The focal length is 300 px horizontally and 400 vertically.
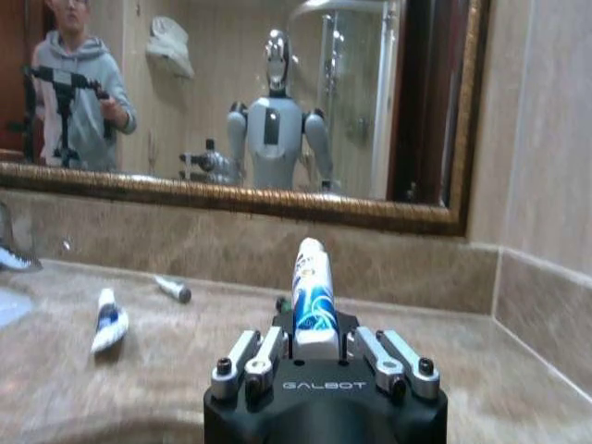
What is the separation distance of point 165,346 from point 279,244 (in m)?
0.31

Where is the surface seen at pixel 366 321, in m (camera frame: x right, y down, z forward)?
(0.131, 0.133, 0.591)

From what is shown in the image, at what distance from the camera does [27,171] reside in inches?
28.15

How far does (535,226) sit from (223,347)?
609 millimetres

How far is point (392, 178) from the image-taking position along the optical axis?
5.375ft

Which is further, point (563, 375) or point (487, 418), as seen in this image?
point (563, 375)

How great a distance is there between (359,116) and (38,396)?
7.638 ft

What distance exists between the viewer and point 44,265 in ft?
2.36

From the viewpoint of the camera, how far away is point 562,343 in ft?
1.60

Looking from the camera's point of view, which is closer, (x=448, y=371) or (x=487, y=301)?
(x=448, y=371)

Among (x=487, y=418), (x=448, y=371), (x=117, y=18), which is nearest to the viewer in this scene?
(x=487, y=418)

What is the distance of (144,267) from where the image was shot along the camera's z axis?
0.73 m

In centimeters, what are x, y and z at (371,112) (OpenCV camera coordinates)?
(50.6, -62.8, 213.0)

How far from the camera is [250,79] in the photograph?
2791 mm

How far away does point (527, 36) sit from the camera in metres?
0.65

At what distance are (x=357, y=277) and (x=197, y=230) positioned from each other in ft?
1.25

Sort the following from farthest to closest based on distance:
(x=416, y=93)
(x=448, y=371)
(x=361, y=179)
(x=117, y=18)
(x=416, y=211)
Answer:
(x=361, y=179) → (x=117, y=18) → (x=416, y=93) → (x=416, y=211) → (x=448, y=371)

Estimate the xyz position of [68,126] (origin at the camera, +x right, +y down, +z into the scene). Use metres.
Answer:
(-1.112, -0.378, 1.436)

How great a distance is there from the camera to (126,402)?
0.34m

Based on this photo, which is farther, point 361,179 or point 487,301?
point 361,179

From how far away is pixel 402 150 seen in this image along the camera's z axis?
1617 mm

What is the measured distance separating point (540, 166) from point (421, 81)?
1.09m

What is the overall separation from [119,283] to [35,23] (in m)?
1.94
